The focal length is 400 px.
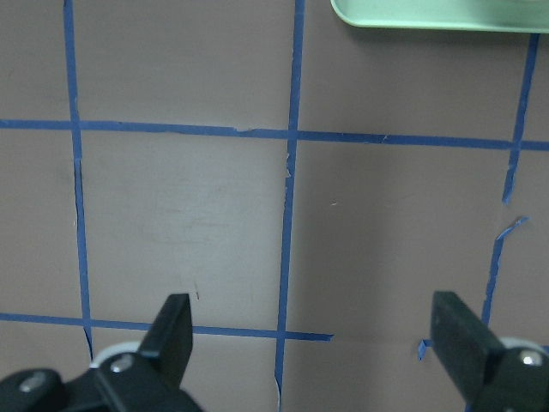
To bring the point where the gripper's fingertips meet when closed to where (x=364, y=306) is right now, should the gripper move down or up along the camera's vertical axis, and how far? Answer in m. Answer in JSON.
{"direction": "down", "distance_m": 0.082}

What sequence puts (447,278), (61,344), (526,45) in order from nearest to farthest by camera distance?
1. (526,45)
2. (447,278)
3. (61,344)

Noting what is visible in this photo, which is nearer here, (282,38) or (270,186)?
(282,38)

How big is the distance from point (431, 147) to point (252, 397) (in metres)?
0.37

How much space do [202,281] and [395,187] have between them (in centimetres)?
24.8

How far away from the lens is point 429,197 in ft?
1.46

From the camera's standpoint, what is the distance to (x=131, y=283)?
478 mm

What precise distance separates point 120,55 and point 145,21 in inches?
1.72

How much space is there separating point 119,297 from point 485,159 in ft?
1.47

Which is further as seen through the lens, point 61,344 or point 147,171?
point 61,344

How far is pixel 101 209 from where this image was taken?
0.46 meters

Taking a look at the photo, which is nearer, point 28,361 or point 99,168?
point 99,168

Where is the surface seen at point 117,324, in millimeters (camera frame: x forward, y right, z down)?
(491, -200, 148)

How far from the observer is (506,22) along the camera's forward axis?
0.40m

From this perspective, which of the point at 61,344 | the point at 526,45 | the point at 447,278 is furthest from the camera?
the point at 61,344

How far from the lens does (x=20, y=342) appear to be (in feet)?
1.65

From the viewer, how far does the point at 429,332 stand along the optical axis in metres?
0.48

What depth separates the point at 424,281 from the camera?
18.31 inches

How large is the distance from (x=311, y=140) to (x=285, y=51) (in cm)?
9.5

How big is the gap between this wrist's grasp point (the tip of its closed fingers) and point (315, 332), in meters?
0.35

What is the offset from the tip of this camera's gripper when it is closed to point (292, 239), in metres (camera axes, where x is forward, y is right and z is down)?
(0.300, 0.001, 0.001)

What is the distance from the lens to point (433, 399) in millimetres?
499

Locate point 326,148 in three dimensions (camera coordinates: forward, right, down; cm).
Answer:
(43.6, 4.9, -6.1)

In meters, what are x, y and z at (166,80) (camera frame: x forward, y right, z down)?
(0.426, -0.122, -0.132)

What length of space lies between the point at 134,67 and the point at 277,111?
158 millimetres

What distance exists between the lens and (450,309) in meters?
0.13

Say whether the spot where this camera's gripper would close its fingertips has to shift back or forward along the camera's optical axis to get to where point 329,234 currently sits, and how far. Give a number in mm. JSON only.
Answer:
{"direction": "forward", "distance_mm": 298}
